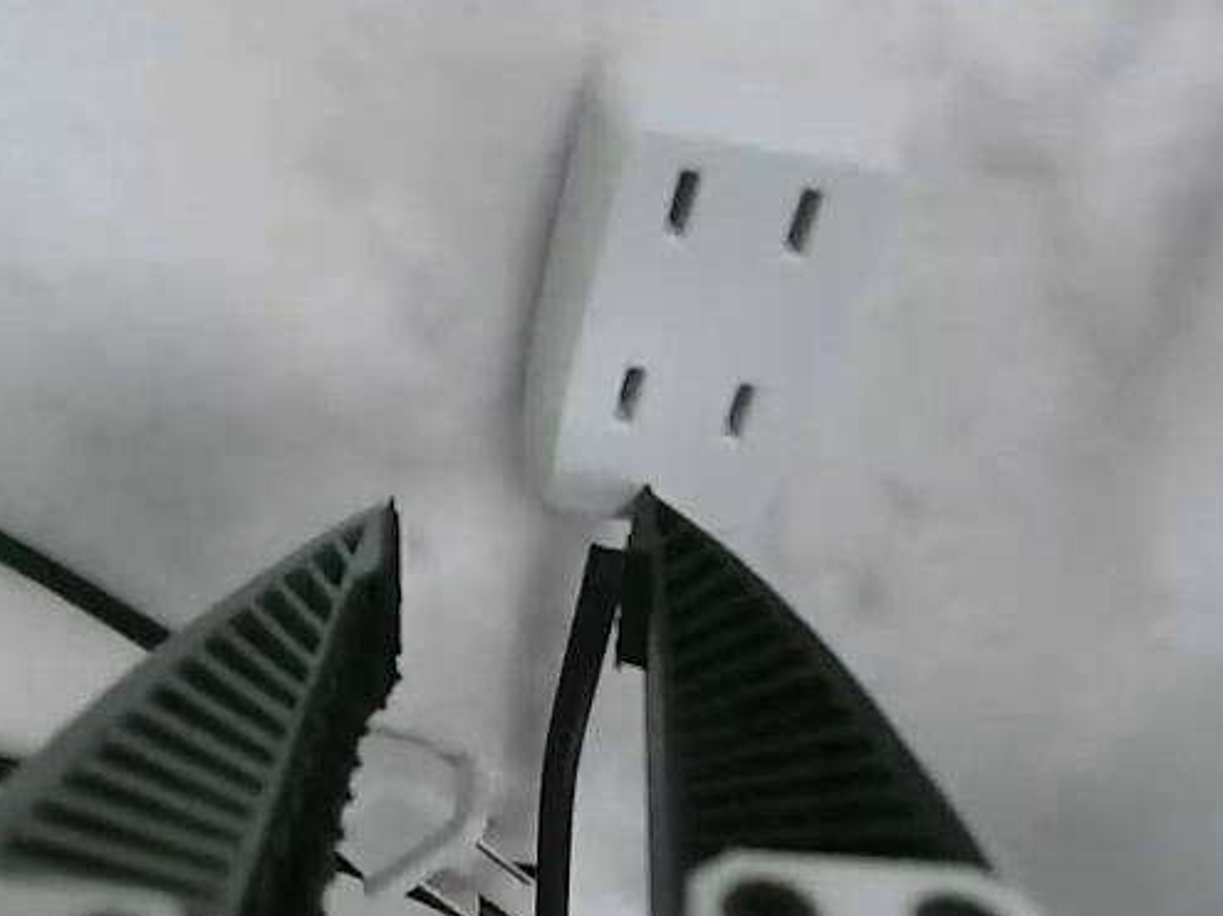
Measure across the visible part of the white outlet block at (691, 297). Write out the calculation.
Real size ≈ 3.4 cm
Opposite edges: (549, 267), (837, 328)
Size in the image = sqrt((837 - 549)^2 + (328 - 267)^2) = 294 px
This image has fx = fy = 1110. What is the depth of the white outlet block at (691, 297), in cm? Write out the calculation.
Distance from the camera = focal length * real size / size in the image = 1110 * 3.4 / 294 = 12.8 cm
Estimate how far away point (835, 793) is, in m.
0.09
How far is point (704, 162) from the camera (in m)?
0.12
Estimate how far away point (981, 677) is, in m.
0.17
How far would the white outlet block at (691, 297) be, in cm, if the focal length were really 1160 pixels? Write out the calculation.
Distance from the camera = focal length * real size / size in the image = 1160 * 3.4 / 294 = 13.4 cm
